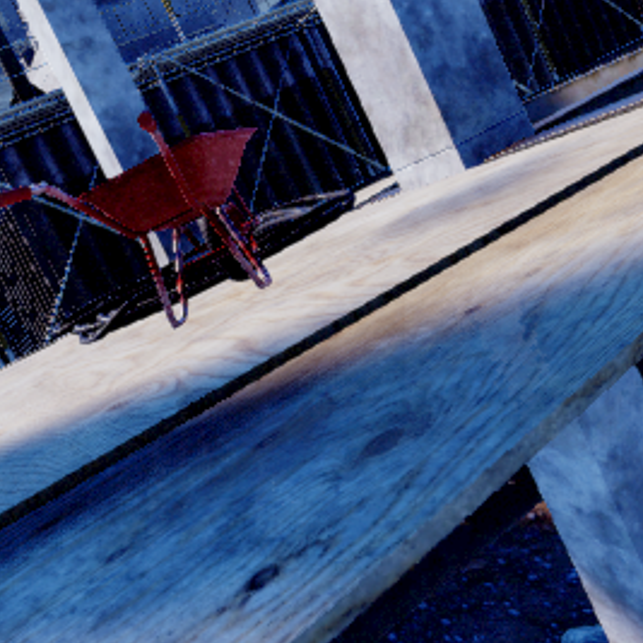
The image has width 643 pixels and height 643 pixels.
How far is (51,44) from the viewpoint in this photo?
8484 millimetres

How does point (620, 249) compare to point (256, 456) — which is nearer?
point (256, 456)

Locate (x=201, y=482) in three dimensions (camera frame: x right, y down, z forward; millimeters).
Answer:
(-179, 235, 1113)

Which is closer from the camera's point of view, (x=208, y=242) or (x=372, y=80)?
(x=208, y=242)

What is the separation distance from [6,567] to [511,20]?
750 inches

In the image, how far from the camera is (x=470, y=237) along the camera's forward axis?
1.67 meters

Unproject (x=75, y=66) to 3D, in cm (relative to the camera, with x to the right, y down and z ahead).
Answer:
(-277, -287, 838)

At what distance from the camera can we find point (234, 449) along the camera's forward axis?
1199 mm

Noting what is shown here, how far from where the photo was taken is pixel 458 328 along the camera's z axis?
1283mm

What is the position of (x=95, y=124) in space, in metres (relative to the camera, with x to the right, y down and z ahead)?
(-2.61, -2.26, 8.58)

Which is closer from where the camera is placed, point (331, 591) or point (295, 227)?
point (331, 591)

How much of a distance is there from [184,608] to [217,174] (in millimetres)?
2052

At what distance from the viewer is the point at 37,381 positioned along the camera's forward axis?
3234 mm

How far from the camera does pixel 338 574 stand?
69 cm

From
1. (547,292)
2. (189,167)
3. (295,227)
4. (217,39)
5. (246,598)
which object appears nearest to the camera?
(246,598)

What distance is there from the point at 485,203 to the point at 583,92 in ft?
28.6

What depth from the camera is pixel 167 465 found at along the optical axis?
1280mm

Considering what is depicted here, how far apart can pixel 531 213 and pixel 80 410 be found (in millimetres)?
1147

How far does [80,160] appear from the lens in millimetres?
12726

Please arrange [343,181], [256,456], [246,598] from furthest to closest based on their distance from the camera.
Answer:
[343,181] > [256,456] > [246,598]

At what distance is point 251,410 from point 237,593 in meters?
0.65

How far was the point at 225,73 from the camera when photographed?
14.3 meters

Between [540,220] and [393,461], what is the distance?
3.72ft
